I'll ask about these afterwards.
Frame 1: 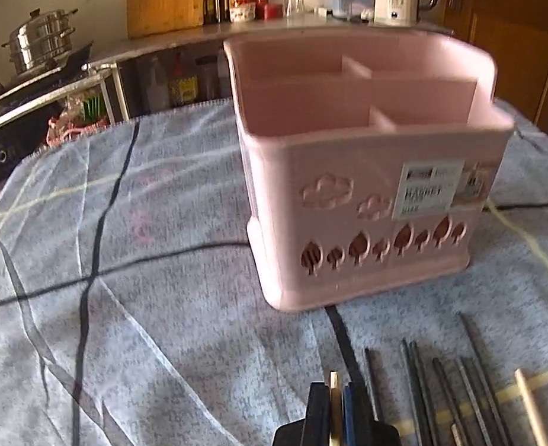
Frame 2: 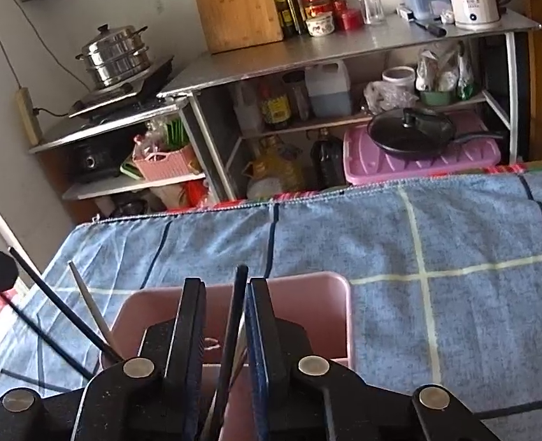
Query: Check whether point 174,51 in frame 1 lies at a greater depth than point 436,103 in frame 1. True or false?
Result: true
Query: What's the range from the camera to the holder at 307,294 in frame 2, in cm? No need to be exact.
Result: 23 centimetres from the camera.
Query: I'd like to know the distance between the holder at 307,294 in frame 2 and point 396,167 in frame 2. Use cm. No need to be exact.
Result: approx 108 centimetres
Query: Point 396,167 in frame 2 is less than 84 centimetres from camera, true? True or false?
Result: false
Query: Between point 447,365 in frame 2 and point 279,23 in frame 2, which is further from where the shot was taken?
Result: Point 279,23 in frame 2 is more distant.
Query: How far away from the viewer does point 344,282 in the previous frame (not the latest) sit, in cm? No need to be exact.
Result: Maybe 21 centimetres.
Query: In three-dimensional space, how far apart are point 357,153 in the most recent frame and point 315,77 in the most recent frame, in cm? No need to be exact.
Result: Approximately 32 centimetres.
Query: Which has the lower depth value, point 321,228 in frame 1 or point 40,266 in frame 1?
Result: Pretty sure it's point 321,228 in frame 1.
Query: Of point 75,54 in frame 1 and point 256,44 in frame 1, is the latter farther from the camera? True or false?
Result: false
